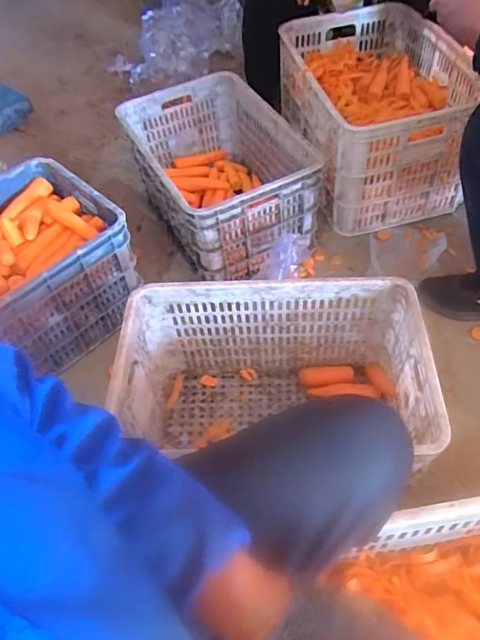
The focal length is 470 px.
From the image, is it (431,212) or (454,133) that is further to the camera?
(431,212)

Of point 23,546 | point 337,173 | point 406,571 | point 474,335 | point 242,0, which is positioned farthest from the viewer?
point 242,0

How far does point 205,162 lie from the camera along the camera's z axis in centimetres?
152.3

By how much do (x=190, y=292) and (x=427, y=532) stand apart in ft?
1.881

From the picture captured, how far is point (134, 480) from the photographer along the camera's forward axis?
353 millimetres

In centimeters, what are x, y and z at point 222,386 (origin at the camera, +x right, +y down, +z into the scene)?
(-3.6, 15.6, 105.1)

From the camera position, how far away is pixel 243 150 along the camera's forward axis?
60.01 inches

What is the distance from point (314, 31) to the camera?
152.6cm

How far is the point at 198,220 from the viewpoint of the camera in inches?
42.67

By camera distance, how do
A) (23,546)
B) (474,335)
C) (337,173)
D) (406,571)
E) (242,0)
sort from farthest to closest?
(242,0) > (337,173) > (474,335) > (406,571) > (23,546)

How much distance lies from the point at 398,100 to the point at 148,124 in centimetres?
72.5

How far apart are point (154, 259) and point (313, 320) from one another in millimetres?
618

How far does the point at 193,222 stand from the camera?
42.85 inches

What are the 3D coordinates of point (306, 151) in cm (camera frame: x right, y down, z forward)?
(17.0, -41.0, 120.7)

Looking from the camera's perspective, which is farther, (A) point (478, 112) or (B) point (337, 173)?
(B) point (337, 173)

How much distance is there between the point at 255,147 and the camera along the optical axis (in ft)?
4.697

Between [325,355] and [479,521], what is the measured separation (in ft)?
1.628

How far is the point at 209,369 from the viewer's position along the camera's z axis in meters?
1.073

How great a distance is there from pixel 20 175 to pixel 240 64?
1.042 metres

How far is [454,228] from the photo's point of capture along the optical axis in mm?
1307

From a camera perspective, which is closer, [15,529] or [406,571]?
[15,529]

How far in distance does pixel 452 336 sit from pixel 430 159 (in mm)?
467

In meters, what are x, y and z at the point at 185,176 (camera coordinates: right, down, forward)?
(-0.158, -0.416, 1.462)
